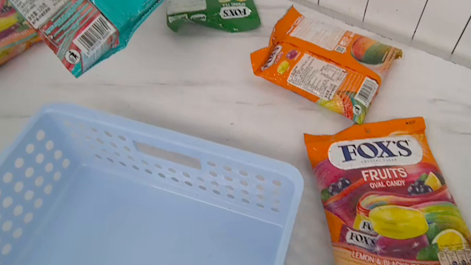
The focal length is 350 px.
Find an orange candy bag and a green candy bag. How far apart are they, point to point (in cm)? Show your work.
Orange candy bag: at (403, 245), depth ≈ 31.0 cm
Green candy bag: at (211, 0), depth ≈ 52.2 cm
Difference in the image plane ≈ 34.1 cm
Depth difference = 52.2 − 31.0 = 21.2 cm
Total distance = √(difference in the image plane² + depth difference²) = √(34.1² + 21.2²) = 40.2 cm
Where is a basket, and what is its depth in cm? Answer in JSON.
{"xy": [131, 223], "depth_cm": 34.3}
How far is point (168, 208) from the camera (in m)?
0.353
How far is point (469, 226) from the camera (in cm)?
34.0
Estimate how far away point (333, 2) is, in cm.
55.9
